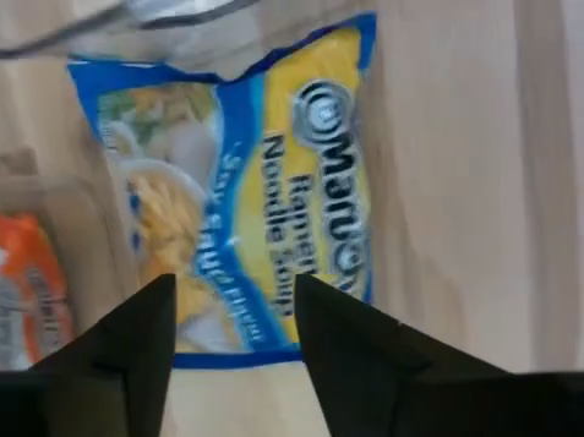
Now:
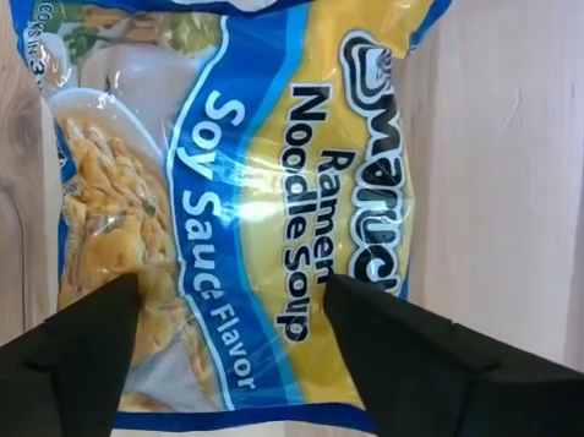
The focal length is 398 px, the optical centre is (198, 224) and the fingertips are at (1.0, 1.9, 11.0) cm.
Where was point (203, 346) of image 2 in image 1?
[224, 312]
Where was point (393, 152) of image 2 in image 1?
[345, 172]
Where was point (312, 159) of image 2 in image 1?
[283, 186]
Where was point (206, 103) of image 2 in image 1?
[223, 159]
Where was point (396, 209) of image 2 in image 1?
[355, 213]
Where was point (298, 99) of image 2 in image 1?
[266, 145]
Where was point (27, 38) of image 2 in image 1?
[100, 126]
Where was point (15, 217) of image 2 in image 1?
[97, 207]
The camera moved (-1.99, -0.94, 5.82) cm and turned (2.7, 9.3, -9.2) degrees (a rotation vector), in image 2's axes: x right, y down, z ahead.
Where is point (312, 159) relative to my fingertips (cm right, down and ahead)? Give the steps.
In image 1: (283, 186)
Lens distortion: small
Without the rotation = (283, 186) rotated by (-2.7, -9.3, 9.2) degrees = (221, 214)
Disparity in x = 221 - 312 = -91 px
Pixels from centre = 221 - 198 = 23 px
Depth = (focal length * move right - pixels from centre * move ahead) / disparity = (398 * (-1.99) - 23 * 5.82) / (-91) = (-792.02 - 133.86) / (-91) = -925.88 / (-91) = 10.2 cm
Right of the camera = (x - centre x) * depth / focal length = (312 - 198) * 10.2 / 398 = 2.9 cm
Down from the camera = (y - centre y) * depth / focal length = (159 - 224) * 10.2 / 398 = -1.7 cm
Offset = (right, down, depth) - fingertips = (2.9, -1.7, 10.2) - (1.0, 1.9, 11.0) = (1.9, -3.6, -0.8) cm
Between the fingers? no
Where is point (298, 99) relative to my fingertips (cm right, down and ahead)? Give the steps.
In image 1: (266, 145)
Lens distortion: small
Without the rotation = (266, 145) rotated by (-2.7, -9.3, 9.2) degrees = (211, 172)
Disparity in x = 211 - 298 = -87 px
Pixels from centre = 211 - 198 = 13 px
Depth = (focal length * move right - pixels from centre * move ahead) / disparity = (398 * (-1.99) - 13 * 5.82) / (-87) = (-792.02 - 75.66) / (-87) = -867.68 / (-87) = 10.0 cm
Right of the camera = (x - centre x) * depth / focal length = (298 - 198) * 10.0 / 398 = 2.5 cm
Down from the camera = (y - centre y) * depth / focal length = (99 - 224) * 10.0 / 398 = -3.1 cm
Offset = (right, down, depth) - fingertips = (2.5, -3.1, 10.0) - (1.0, 1.9, 11.0) = (1.5, -5.0, -1.0) cm
Between the fingers? no
